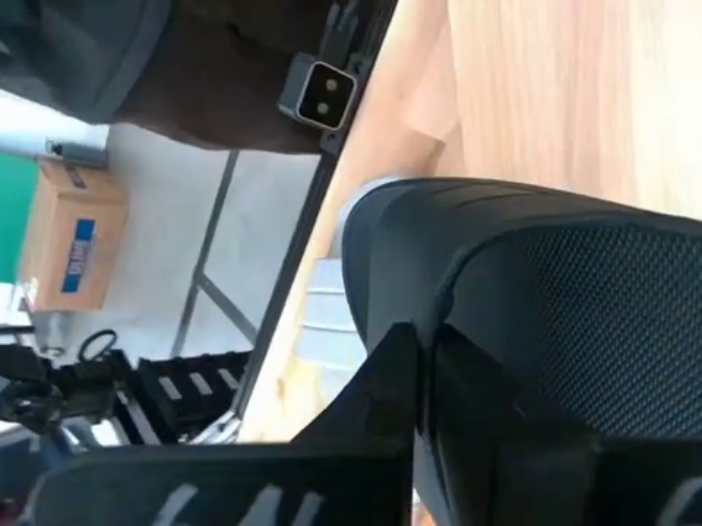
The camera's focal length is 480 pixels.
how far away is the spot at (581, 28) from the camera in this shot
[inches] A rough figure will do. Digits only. 9
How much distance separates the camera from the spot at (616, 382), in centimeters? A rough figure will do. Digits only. 12
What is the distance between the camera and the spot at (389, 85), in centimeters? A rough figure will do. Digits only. 36
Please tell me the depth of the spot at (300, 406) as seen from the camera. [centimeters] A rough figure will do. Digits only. 42
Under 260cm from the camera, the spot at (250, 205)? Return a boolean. True
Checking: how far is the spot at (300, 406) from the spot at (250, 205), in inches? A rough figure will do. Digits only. 62
